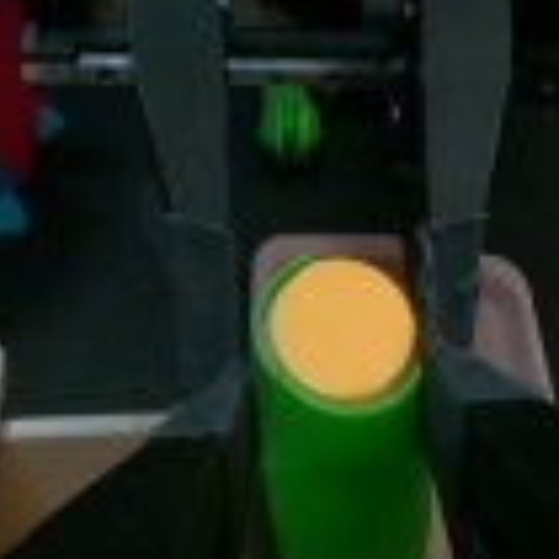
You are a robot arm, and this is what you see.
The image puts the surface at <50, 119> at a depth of forty-two centimetres.
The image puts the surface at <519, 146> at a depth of forty-six centimetres.
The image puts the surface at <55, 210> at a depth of thirty-nine centimetres.
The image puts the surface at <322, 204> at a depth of forty-two centimetres.
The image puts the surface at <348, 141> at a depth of forty-four centimetres.
